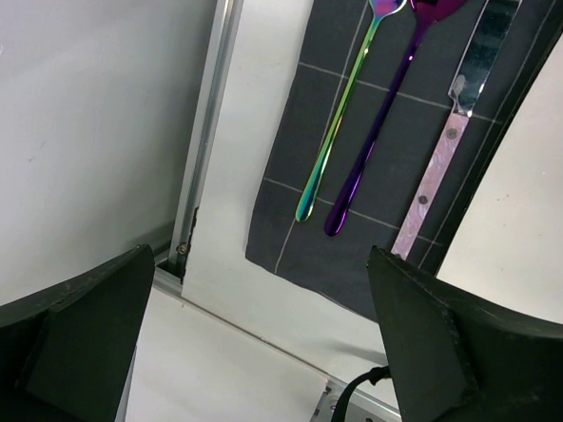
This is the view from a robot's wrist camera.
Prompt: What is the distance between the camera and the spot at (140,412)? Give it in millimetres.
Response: about 437mm

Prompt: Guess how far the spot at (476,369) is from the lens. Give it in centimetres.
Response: about 7.1cm

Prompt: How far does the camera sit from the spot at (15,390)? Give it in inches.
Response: about 2.8in

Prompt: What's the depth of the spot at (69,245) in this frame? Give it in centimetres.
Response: about 35.4cm

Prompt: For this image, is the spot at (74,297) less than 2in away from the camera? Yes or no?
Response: no

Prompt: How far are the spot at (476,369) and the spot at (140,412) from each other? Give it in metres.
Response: about 0.468m

